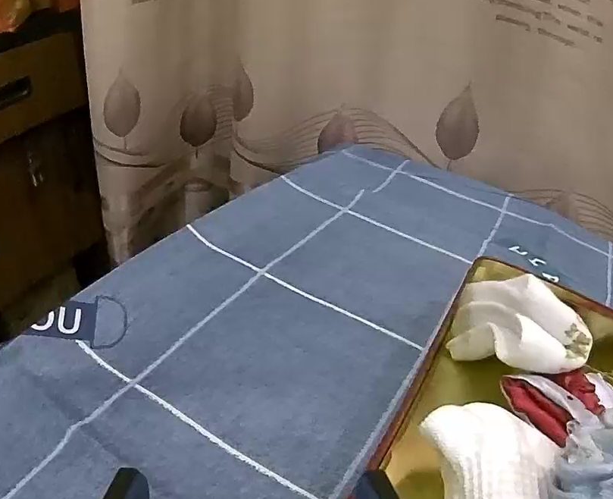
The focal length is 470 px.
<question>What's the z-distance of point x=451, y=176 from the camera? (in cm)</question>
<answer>50.0</answer>
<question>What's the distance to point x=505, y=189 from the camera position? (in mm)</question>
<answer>492</answer>
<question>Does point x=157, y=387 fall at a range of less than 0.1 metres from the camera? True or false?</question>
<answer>false</answer>
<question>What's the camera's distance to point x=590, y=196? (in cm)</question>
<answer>43.7</answer>
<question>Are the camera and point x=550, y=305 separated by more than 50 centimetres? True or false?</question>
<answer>false</answer>
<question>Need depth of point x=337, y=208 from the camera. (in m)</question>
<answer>0.412</answer>
